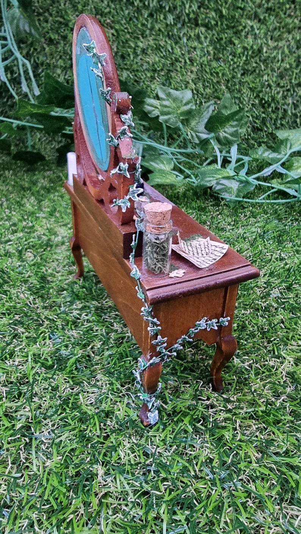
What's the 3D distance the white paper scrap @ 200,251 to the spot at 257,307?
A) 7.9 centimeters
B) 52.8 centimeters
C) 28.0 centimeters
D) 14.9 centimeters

A) 7.9 centimeters

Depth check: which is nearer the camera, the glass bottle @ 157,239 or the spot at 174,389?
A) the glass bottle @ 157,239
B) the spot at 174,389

A) the glass bottle @ 157,239

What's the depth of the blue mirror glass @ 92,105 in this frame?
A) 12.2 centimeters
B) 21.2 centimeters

B) 21.2 centimeters

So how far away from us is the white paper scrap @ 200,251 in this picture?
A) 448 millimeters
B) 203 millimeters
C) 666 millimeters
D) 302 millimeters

B) 203 millimeters

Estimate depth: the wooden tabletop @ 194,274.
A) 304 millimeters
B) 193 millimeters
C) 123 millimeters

B) 193 millimeters

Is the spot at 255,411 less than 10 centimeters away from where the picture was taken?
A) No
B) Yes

A) No

